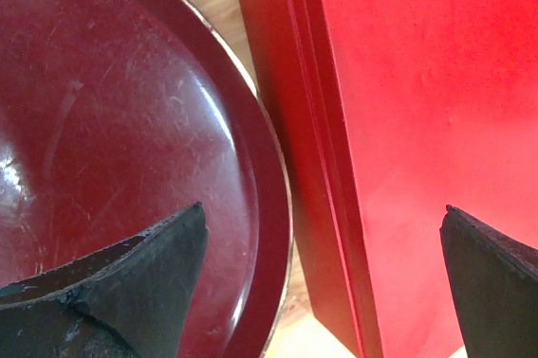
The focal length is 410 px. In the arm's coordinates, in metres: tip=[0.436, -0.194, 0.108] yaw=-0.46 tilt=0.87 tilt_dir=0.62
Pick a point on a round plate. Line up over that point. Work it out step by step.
Round plate: pixel (94, 126)
Spot straight below the gripper: (242, 174)
Offset right in the picture ≈ -0.070 m
Offset up in the picture ≈ 0.028 m
Picture right, in the arm's axes = (cos(yaw), sin(yaw)) = (cos(-0.46), sin(-0.46)) = (0.896, -0.444)
Picture up, in the arm's axes = (-sin(yaw), cos(yaw)) = (0.444, 0.896)
Move = offset right × picture right + offset up × picture up = -0.070 × (0.896, -0.444) + 0.028 × (0.444, 0.896) = (-0.050, 0.056) m
New position = tip + move = (0.436, -0.194) + (-0.050, 0.056) = (0.386, -0.138) m
Length of the move = √((-0.050)² + 0.056²) = 0.075 m
Lined up before moving (within 0.02 m)? 0.075 ≥ 0.02, so no
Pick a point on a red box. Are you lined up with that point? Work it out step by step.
Red box: pixel (418, 36)
Spot straight below the gripper: (242, 174)
Offset right in the picture ≈ 0.061 m
Offset up in the picture ≈ 0.070 m
Picture right, in the arm's axes = (cos(yaw), sin(yaw)) = (cos(-0.46), sin(-0.46)) = (0.896, -0.444)
Picture up, in the arm's axes = (-sin(yaw), cos(yaw)) = (0.444, 0.896)
Move = offset right × picture right + offset up × picture up = 0.061 × (0.896, -0.444) + 0.070 × (0.444, 0.896) = (0.086, 0.036) m
New position = tip + move = (0.436, -0.194) + (0.086, 0.036) = (0.522, -0.158) m
Length of the move = √(0.086² + 0.036²) = 0.093 m
Lined up (within 0.02 m)? 0.093 ≥ 0.02, so no
